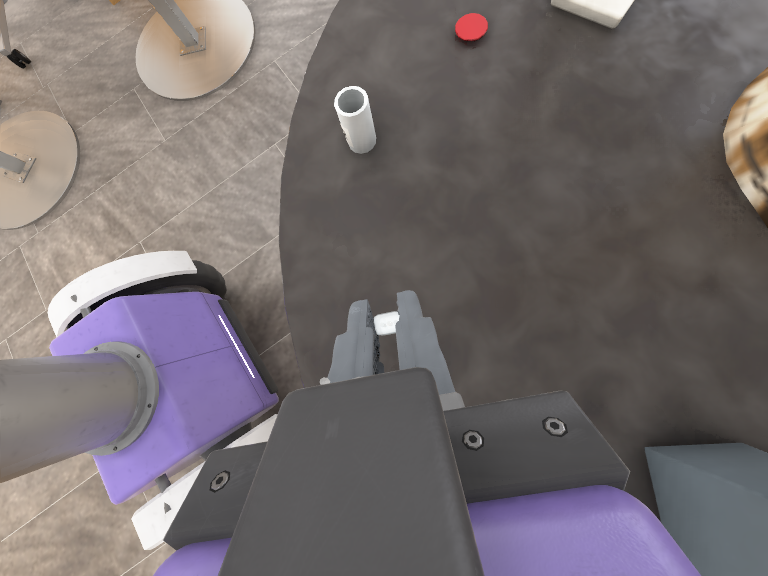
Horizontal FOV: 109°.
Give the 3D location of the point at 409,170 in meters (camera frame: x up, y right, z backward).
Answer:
(0.118, 0.026, -0.273)

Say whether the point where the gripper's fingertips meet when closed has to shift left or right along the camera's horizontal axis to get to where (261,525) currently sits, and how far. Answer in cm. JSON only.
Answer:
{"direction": "left", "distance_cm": 1.8}

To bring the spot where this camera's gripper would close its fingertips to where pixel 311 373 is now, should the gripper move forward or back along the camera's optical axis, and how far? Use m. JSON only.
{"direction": "forward", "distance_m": 0.096}

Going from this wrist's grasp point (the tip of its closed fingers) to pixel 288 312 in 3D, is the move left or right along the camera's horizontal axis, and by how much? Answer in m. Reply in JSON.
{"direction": "left", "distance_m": 0.095}

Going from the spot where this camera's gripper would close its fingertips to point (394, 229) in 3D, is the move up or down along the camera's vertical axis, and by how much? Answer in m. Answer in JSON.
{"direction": "up", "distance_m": 0.073}

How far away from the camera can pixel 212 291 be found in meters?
0.795

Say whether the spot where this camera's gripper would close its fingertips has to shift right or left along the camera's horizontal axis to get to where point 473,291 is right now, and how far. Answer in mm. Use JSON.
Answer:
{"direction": "right", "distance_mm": 80}

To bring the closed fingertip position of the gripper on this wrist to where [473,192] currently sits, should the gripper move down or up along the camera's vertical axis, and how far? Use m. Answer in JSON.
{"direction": "up", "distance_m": 0.108}

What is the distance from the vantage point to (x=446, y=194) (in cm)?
26.5

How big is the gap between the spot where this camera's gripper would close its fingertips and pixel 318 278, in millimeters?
131

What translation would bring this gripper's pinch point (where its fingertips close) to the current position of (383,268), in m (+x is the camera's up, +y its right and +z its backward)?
(0.035, -0.002, -0.104)

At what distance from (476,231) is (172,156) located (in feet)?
4.081

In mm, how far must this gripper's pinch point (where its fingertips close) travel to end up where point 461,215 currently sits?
152

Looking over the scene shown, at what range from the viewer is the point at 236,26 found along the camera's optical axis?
41.89 inches

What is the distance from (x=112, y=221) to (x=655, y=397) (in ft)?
4.890

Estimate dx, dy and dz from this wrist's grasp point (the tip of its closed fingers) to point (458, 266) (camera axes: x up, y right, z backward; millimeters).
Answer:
(36, 67, -96)

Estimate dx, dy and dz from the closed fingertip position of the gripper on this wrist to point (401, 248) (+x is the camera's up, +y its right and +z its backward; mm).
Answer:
(54, 15, -105)

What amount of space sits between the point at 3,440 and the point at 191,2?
159.7cm

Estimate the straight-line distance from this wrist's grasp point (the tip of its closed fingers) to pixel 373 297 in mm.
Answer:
101

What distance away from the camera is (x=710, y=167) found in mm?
241
